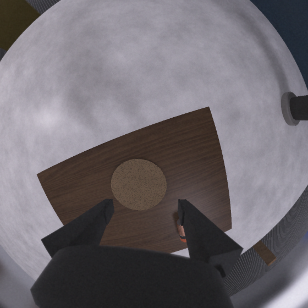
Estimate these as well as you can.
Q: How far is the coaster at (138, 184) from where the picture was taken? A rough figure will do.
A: Around 23 centimetres.
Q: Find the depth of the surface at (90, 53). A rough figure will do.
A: Estimated at 19 centimetres.
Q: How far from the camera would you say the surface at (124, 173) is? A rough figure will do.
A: 22 centimetres.
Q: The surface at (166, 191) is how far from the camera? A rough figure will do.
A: 23 centimetres from the camera.
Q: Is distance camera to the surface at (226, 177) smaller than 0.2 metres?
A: no
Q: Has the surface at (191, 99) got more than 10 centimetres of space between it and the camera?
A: yes
